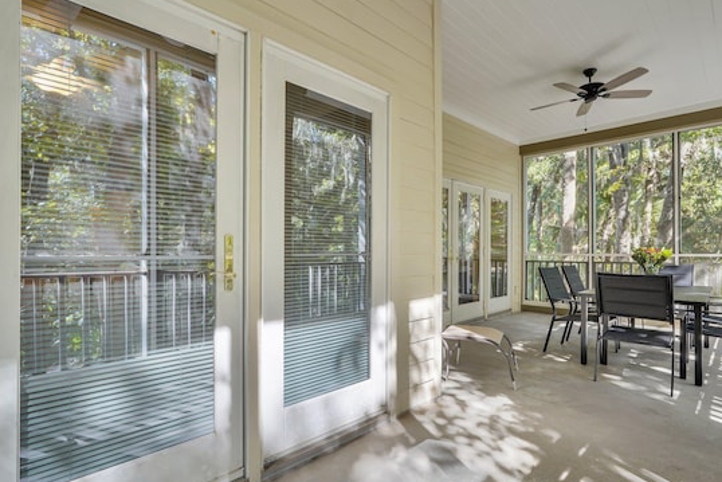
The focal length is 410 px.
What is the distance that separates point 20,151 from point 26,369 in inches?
27.9

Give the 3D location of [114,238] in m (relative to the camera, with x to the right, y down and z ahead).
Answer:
(-0.91, -0.01, 1.58)

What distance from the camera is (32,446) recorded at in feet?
4.53

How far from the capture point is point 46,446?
1408 mm

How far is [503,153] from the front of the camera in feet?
22.5

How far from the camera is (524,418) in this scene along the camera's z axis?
102 inches

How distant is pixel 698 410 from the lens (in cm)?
265

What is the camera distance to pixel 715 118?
5189 mm

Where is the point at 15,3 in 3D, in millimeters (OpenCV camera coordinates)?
(-1094, -754, 1384)

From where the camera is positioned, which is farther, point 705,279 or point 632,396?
point 705,279

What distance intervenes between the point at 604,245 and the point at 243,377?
6.29 meters

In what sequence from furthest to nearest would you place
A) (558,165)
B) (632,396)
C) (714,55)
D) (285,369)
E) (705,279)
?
(558,165) > (705,279) > (714,55) > (632,396) > (285,369)

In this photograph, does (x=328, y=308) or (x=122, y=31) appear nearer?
(x=122, y=31)

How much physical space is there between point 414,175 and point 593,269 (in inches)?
197

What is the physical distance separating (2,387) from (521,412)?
8.74 ft

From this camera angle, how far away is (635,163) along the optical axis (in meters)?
6.10

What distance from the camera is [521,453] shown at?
213 cm

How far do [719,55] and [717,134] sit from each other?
186cm

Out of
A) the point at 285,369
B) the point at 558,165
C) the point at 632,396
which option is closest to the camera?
the point at 285,369

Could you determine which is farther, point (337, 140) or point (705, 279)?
point (705, 279)

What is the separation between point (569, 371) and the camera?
142 inches

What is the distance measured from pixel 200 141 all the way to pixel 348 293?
113 cm

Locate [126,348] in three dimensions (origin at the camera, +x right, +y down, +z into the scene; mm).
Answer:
(-884, 410, 1597)
